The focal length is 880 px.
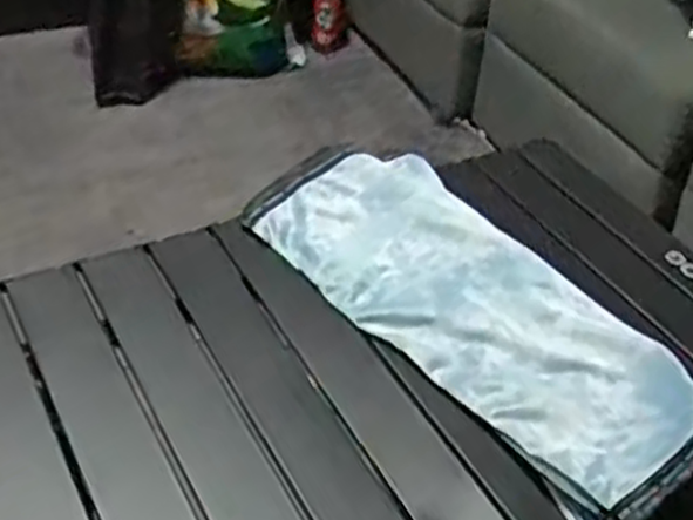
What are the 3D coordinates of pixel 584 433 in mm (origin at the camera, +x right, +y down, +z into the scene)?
(170, 124, 614)

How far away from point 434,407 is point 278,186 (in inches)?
11.24

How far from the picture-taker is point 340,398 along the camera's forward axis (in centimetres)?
67.9

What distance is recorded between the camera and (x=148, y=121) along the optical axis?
69.96 inches

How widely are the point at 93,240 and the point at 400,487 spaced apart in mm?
980

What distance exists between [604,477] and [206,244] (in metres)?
0.409

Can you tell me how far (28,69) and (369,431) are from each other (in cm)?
130.3

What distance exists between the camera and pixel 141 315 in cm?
73.9

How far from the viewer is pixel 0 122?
171.6cm

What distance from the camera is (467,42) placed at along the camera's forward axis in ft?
5.486

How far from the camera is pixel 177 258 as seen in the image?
2.603 feet

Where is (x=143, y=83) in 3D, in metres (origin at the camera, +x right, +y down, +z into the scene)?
(-0.425, -0.376, 1.925)

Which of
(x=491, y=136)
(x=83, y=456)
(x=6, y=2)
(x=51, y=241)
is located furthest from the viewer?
(x=6, y=2)

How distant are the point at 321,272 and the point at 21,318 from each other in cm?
23.6

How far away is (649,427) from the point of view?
0.596 metres

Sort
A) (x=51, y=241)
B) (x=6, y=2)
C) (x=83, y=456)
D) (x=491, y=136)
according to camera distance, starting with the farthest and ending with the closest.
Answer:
(x=6, y=2) → (x=491, y=136) → (x=51, y=241) → (x=83, y=456)

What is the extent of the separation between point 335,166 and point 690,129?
2.077ft

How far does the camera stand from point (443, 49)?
1747 mm

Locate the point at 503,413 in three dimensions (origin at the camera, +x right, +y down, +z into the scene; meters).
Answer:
(0.117, 0.114, 0.645)

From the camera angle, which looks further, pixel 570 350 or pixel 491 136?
pixel 491 136

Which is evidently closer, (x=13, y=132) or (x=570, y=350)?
(x=570, y=350)

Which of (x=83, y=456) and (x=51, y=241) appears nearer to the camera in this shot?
(x=83, y=456)

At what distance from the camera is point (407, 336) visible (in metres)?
0.711
